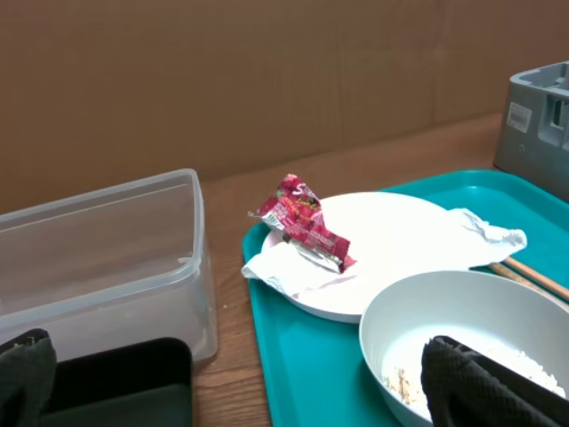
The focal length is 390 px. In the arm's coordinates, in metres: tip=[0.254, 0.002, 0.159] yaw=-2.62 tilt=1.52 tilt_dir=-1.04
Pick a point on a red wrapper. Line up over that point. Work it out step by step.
Red wrapper: at (291, 212)
Where the gripper would land: below the image
Offset right in the image ≈ 0.027 m
Offset up in the image ≈ 0.272 m
Image right, in the arm's axes = (cos(yaw), sin(yaw)) = (cos(-2.62), sin(-2.62)) = (-0.867, -0.498)
Image up, in the arm's axes = (-sin(yaw), cos(yaw)) = (0.498, -0.867)
Move = offset right × image right + offset up × image up = 0.027 × (-0.867, -0.498) + 0.272 × (0.498, -0.867) = (0.112, -0.249) m
Target = tip + move = (0.254, 0.002) + (0.112, -0.249) = (0.366, -0.247) m
Length of the move = √(0.112² + (-0.249)²) = 0.273 m
Lined up already (within 0.02 m)? 0.273 ≥ 0.02, so no
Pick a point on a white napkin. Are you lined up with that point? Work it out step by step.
White napkin: at (483, 243)
Where the gripper would land: below the image
Offset right in the image ≈ 0.170 m
Offset up in the image ≈ 0.187 m
Image right, in the arm's axes = (cos(yaw), sin(yaw)) = (cos(-2.62), sin(-2.62)) = (-0.867, -0.498)
Image up, in the arm's axes = (-sin(yaw), cos(yaw)) = (0.498, -0.867)
Move = offset right × image right + offset up × image up = 0.170 × (-0.867, -0.498) + 0.187 × (0.498, -0.867) = (-0.054, -0.247) m
Target = tip + move = (0.254, 0.002) + (-0.054, -0.247) = (0.200, -0.245) m
Length of the move = √((-0.054)² + (-0.247)²) = 0.253 m
Lined up (within 0.02 m)? 0.253 ≥ 0.02, so no
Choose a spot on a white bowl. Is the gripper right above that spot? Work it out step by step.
White bowl: at (470, 306)
Where the gripper would land: below the image
Offset right in the image ≈ 0.131 m
Offset up in the image ≈ 0.129 m
Image right, in the arm's axes = (cos(yaw), sin(yaw)) = (cos(-2.62), sin(-2.62)) = (-0.867, -0.498)
Image up, in the arm's axes = (-sin(yaw), cos(yaw)) = (0.498, -0.867)
Move = offset right × image right + offset up × image up = 0.131 × (-0.867, -0.498) + 0.129 × (0.498, -0.867) = (-0.049, -0.177) m
Target = tip + move = (0.254, 0.002) + (-0.049, -0.177) = (0.205, -0.175) m
Length of the move = √((-0.049)² + (-0.177)²) = 0.184 m
Lined up (within 0.02 m)? 0.184 ≥ 0.02, so no
